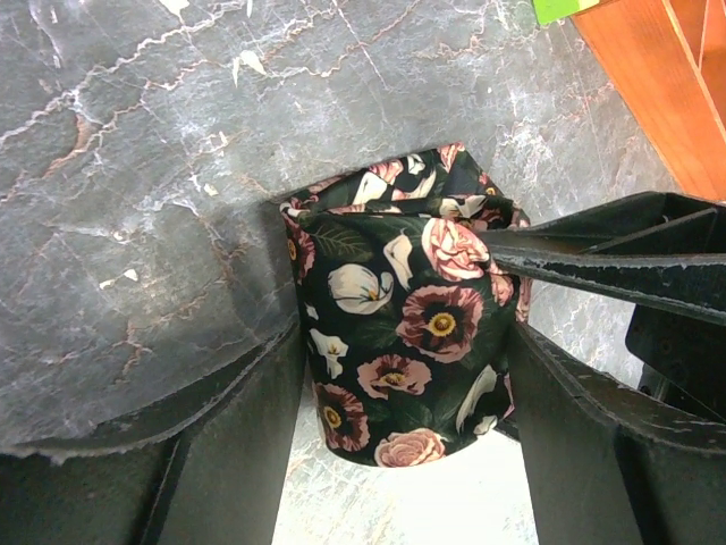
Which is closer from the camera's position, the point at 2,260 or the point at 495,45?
the point at 2,260

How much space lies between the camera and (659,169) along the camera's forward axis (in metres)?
0.377

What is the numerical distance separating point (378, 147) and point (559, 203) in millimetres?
138

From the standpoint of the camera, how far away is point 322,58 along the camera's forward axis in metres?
0.168

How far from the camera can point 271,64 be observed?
0.512 ft

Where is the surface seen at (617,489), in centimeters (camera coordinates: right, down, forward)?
(3.7, 3.2, 6.8)

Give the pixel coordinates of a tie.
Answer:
(406,341)

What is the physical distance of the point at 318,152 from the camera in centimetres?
16.7

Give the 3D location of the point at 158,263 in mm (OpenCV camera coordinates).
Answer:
(-54, -2, 136)

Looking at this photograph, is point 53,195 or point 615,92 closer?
point 53,195

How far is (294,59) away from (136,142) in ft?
0.191

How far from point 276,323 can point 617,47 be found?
274mm

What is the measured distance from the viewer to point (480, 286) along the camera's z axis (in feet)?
0.424

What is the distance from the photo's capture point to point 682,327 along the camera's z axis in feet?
0.502

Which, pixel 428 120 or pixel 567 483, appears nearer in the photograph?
pixel 567 483

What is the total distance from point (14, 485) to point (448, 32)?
0.214 m

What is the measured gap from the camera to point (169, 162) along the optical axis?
137mm

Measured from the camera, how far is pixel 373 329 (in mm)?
132
